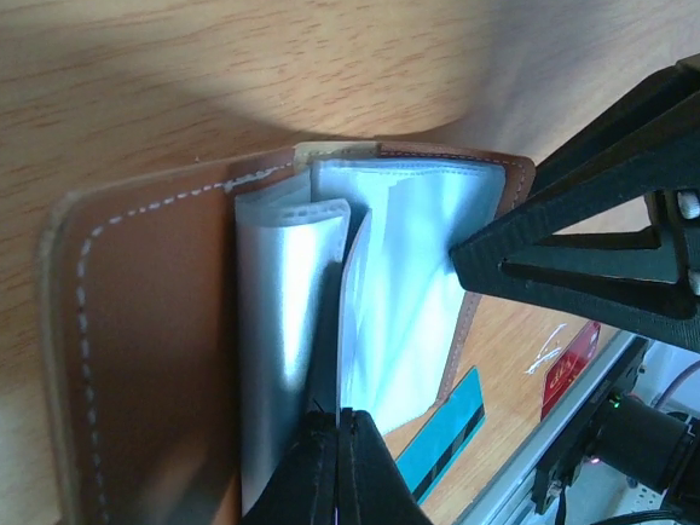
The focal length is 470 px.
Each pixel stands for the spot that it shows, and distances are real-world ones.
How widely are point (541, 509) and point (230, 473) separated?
1.197 ft

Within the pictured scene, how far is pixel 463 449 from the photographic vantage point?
0.25 m

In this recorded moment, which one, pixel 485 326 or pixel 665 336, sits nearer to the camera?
pixel 665 336

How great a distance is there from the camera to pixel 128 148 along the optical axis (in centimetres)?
8.3

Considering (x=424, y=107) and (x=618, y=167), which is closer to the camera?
(x=618, y=167)

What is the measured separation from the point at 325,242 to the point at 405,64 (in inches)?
2.44

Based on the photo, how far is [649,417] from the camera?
1.305 ft

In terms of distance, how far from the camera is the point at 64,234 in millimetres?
72

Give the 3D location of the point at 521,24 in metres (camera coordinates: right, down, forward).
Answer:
(0.056, -0.078, 0.156)

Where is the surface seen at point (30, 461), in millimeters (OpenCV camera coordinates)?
(-63, 39, 89)

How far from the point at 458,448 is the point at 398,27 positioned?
0.668ft

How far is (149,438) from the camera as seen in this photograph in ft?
0.29

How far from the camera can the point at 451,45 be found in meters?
0.14

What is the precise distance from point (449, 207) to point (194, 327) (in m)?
0.08

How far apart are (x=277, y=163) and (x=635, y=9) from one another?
0.20m

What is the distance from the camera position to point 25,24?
2.67 inches

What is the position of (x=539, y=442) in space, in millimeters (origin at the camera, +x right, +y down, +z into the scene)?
(141, 133, 352)

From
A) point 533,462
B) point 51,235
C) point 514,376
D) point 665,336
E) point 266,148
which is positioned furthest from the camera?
point 533,462

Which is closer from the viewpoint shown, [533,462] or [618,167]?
[618,167]

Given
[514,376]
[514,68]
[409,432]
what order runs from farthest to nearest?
[514,376]
[409,432]
[514,68]

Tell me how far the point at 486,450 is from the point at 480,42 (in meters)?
0.23

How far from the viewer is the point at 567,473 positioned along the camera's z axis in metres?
0.39

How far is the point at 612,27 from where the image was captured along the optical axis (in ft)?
0.67
